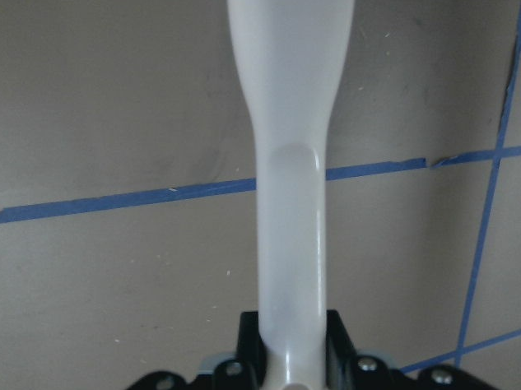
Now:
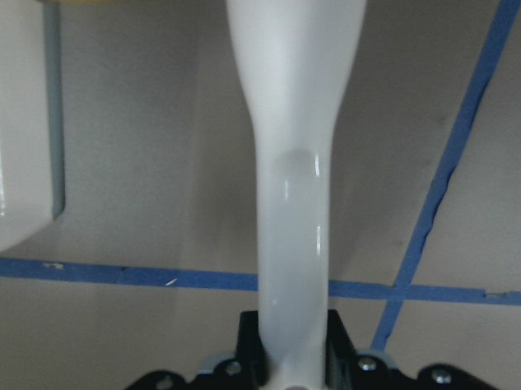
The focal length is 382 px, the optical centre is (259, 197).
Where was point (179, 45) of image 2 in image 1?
out of view
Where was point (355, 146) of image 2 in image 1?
out of view
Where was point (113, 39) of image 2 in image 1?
out of view
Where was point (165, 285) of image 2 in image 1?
out of view
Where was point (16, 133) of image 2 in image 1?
out of view
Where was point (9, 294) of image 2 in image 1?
out of view
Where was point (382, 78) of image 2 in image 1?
out of view
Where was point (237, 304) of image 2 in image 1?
out of view
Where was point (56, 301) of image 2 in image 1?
out of view
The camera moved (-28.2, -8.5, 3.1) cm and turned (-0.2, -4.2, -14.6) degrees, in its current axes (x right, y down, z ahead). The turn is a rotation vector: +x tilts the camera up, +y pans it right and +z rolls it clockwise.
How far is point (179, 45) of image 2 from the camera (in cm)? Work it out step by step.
In image 1: out of view, so can't triangulate
Estimated depth ≈ 14.0 cm
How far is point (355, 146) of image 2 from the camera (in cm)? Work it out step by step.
In image 1: out of view, so can't triangulate
Estimated depth ≈ 16.8 cm
